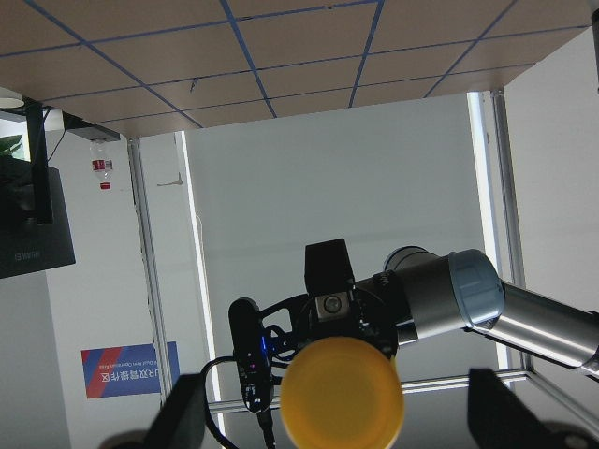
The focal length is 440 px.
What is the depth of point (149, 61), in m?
0.805
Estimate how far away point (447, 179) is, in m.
2.429
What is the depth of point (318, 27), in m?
0.757
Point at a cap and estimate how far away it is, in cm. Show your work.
Pixel: (342, 397)
Edges: (281, 392), (401, 392)
Size in pixels = 401 - 281 = 120 px
Actual size ≈ 4.9 cm
Depth = focal length × actual size / size in pixels = 440 × 4.9 / 120 = 18.0 cm
